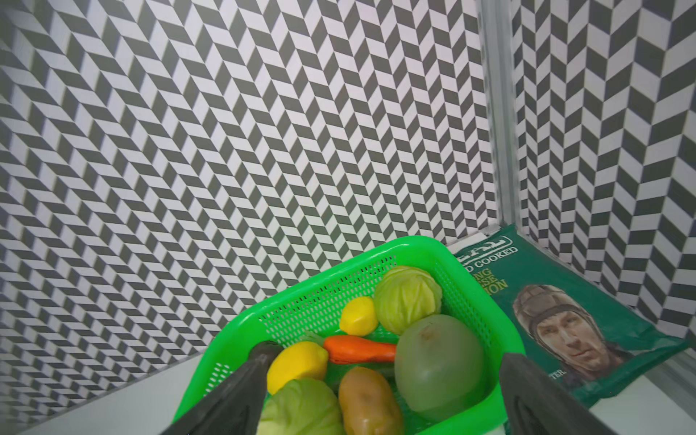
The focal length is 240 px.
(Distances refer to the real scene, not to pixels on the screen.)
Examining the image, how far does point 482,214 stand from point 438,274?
9.39 inches

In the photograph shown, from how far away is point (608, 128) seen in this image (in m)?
0.276

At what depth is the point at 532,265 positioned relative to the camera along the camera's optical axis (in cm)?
35.0

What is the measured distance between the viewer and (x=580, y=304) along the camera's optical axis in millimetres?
288

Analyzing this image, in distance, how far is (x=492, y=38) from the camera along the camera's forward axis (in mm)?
366

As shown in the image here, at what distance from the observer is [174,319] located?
1.599ft

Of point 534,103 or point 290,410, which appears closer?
point 290,410

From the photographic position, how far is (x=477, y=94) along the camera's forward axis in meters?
0.406

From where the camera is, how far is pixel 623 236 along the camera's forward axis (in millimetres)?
306

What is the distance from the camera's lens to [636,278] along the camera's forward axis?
31.0 cm

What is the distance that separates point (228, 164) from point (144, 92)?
123 millimetres

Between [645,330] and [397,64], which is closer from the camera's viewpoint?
[645,330]

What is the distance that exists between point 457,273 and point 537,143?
265 millimetres

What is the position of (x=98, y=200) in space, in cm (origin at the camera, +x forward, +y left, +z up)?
(37.1, 40.5, 3.7)

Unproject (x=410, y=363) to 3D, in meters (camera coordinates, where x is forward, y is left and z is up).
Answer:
(0.250, -0.048, -0.131)

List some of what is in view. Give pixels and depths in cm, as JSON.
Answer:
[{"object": "green packet", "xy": [602, 319], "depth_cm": 26.9}]

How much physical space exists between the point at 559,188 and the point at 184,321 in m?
0.723

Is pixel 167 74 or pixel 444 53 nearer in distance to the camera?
pixel 167 74
